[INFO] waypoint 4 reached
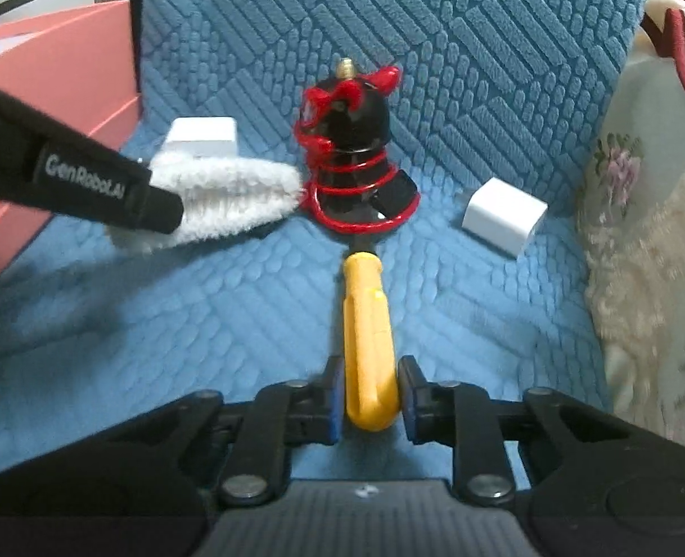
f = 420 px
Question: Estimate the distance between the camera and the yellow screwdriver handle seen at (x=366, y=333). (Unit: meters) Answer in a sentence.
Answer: The z-distance from the camera to the yellow screwdriver handle seen at (x=366, y=333) is 0.154 m.

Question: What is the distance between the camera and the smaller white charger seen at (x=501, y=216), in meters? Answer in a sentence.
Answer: The depth of the smaller white charger seen at (x=501, y=216) is 0.241 m.

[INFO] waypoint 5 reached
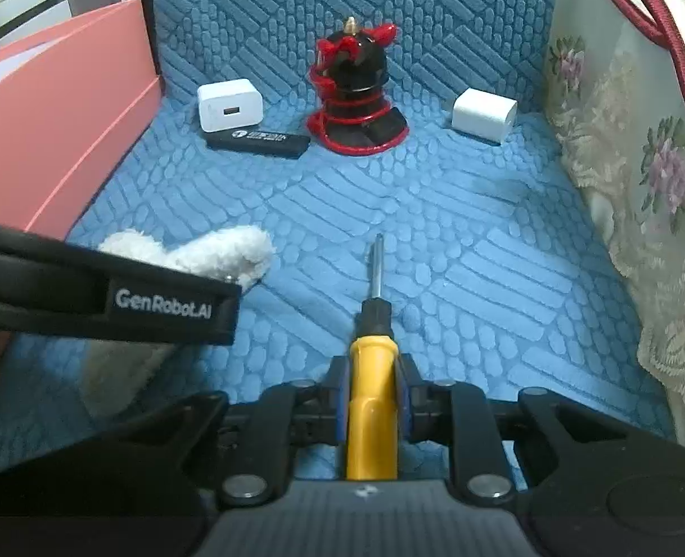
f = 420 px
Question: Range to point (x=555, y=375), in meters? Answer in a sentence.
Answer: From the viewpoint of this photo, point (x=555, y=375) is 0.168 m away.

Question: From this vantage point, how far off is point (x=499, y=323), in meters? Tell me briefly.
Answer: The depth of point (x=499, y=323) is 0.189 m.

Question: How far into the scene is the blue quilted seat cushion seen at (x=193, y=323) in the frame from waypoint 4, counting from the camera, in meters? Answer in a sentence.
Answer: The distance from the camera to the blue quilted seat cushion seen at (x=193, y=323) in the frame from waypoint 4 is 0.193 m.

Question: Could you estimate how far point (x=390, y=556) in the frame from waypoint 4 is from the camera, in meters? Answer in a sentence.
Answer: Looking through the camera, point (x=390, y=556) in the frame from waypoint 4 is about 0.044 m away.

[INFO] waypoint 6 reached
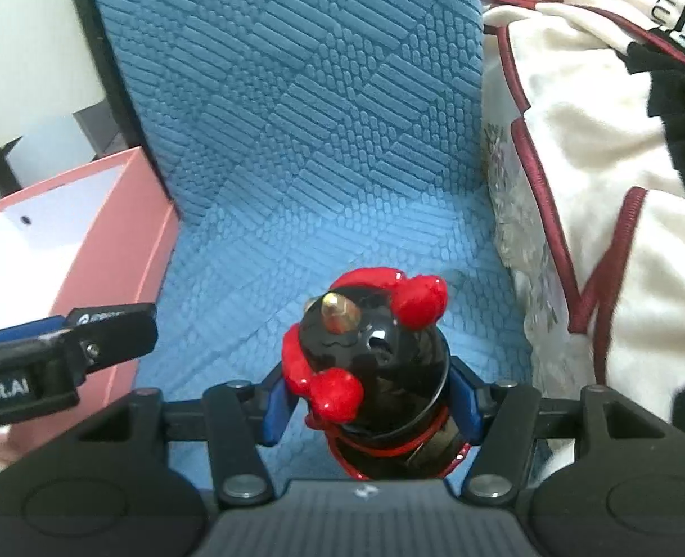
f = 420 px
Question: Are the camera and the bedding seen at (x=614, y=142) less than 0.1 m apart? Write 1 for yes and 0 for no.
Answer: 0

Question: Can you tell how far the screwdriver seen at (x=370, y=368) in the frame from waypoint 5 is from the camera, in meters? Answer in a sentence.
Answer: The estimated depth of the screwdriver seen at (x=370, y=368) in the frame from waypoint 5 from the camera is 0.138 m.

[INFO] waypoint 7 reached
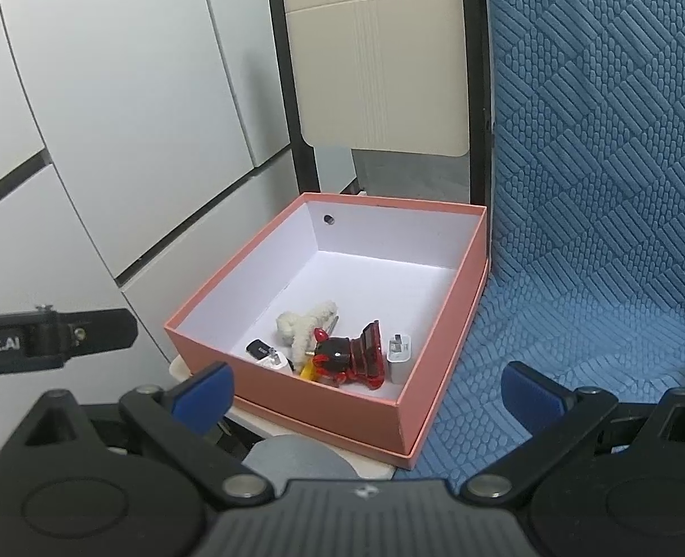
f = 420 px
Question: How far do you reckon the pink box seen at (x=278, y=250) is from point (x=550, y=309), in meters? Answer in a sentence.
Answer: The real-world distance between the pink box seen at (x=278, y=250) and point (x=550, y=309) is approximately 0.416 m.

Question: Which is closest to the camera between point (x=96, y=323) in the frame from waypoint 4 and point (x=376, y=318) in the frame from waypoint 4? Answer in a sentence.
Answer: From the camera's viewpoint, the closer of point (x=96, y=323) in the frame from waypoint 4 and point (x=376, y=318) in the frame from waypoint 4 is point (x=376, y=318) in the frame from waypoint 4.

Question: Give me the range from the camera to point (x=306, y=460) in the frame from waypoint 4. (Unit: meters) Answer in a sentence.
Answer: The distance from the camera to point (x=306, y=460) in the frame from waypoint 4 is 0.152 m.

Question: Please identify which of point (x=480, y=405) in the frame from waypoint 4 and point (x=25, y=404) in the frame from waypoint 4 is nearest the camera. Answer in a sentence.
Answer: Weighing point (x=480, y=405) in the frame from waypoint 4 against point (x=25, y=404) in the frame from waypoint 4 for camera distance, the nearer is point (x=480, y=405) in the frame from waypoint 4.

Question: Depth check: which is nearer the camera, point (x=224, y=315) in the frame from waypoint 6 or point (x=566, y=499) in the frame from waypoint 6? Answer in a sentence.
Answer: When point (x=224, y=315) in the frame from waypoint 6 and point (x=566, y=499) in the frame from waypoint 6 are compared by distance to the camera, the closer is point (x=566, y=499) in the frame from waypoint 6.

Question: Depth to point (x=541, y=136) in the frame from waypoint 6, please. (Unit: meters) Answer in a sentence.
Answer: The depth of point (x=541, y=136) in the frame from waypoint 6 is 0.224 m.

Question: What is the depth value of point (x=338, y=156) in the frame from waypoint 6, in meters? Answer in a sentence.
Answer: The camera sees point (x=338, y=156) in the frame from waypoint 6 at a depth of 0.417 m.

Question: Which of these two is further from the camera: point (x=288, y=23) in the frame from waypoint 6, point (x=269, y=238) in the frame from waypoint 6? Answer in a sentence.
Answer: Of point (x=288, y=23) in the frame from waypoint 6 and point (x=269, y=238) in the frame from waypoint 6, the one sitting further away is point (x=269, y=238) in the frame from waypoint 6.

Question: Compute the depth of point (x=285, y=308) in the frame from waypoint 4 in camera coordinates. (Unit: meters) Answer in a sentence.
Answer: Point (x=285, y=308) in the frame from waypoint 4 has a depth from the camera of 0.206 m.

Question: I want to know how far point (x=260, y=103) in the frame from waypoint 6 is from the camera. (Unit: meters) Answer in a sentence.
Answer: Along the camera's viewing axis, point (x=260, y=103) in the frame from waypoint 6 is 0.384 m out.

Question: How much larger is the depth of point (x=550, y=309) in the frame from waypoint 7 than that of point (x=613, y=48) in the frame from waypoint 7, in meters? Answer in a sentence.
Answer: Seen from the camera, point (x=550, y=309) in the frame from waypoint 7 lies further off than point (x=613, y=48) in the frame from waypoint 7 by about 0.167 m.

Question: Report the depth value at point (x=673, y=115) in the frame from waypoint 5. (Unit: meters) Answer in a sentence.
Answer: Measured from the camera, point (x=673, y=115) in the frame from waypoint 5 is 0.152 m away.

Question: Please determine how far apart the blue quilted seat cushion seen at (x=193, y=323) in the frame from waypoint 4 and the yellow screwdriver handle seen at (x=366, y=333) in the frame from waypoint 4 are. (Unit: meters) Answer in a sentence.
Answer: The direct distance between the blue quilted seat cushion seen at (x=193, y=323) in the frame from waypoint 4 and the yellow screwdriver handle seen at (x=366, y=333) in the frame from waypoint 4 works out to 0.091 m.

